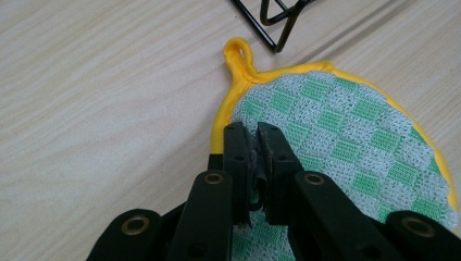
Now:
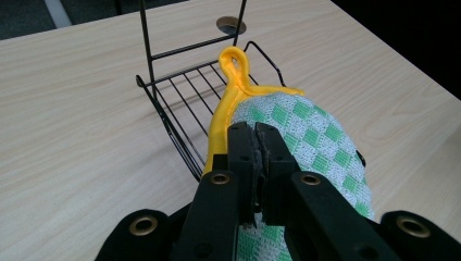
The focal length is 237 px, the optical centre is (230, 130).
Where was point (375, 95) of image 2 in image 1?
out of view
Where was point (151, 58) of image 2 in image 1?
out of view
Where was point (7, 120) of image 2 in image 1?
out of view
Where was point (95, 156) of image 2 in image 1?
out of view
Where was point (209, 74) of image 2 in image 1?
out of view
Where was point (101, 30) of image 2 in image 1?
out of view
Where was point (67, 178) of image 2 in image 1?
out of view
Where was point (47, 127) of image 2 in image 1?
out of view
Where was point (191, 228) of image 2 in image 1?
on the gripper
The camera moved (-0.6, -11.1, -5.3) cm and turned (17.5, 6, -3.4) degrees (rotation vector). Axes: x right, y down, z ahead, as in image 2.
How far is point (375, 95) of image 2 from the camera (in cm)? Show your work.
Match in image 1: out of view, so can't triangulate
Depth ≈ 35.2 cm
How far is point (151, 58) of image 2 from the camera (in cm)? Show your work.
Match in image 1: out of view, so can't triangulate
Depth ≈ 22.8 cm
